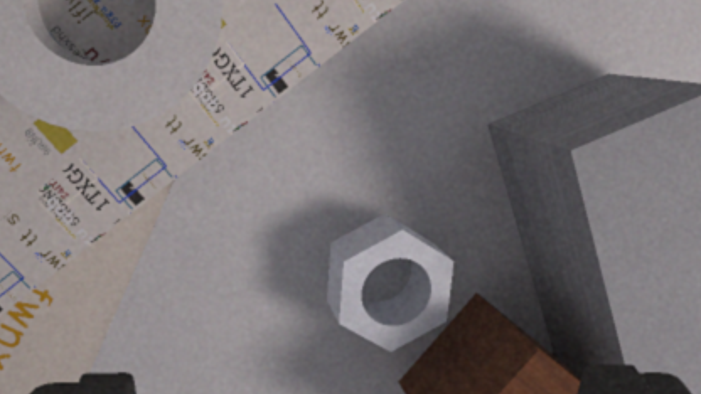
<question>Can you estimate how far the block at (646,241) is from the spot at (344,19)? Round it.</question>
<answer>approx 11 centimetres</answer>
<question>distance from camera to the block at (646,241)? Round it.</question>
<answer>Roughly 20 centimetres.</answer>
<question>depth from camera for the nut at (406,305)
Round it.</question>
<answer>Estimated at 24 centimetres.</answer>
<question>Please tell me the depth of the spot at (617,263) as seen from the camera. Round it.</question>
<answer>It's roughly 20 centimetres from the lens.</answer>
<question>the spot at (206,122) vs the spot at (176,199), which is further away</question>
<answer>I'd go with the spot at (176,199).</answer>
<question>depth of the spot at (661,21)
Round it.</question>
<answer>The spot at (661,21) sits about 24 centimetres away.</answer>
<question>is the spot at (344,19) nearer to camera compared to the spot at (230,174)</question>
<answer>yes</answer>
